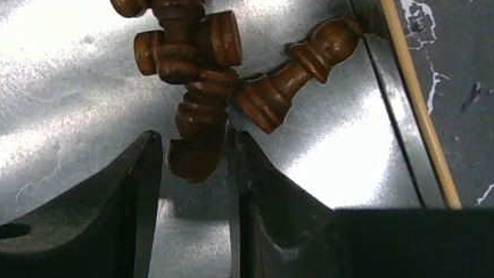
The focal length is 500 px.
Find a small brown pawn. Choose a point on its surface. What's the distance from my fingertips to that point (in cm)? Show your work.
Where the fingertips would meet: at (191, 142), depth ≈ 14.9 cm
Small brown pawn: at (264, 96), depth ≈ 14.7 cm
Ahead = object depth - fingertip depth = 14.7 - 14.9 = -0.2 cm
Right of the fingertips ≈ 2.2 cm
Down from the fingertips ≈ -1.4 cm
Straight-line distance = sqrt(ahead^2 + right^2 + down^2) = sqrt((-0.2)^2 + 2.2^2 + (-1.4)^2) = 2.6 cm
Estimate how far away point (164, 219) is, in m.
0.173
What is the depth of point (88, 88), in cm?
16.6
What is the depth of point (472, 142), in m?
0.162
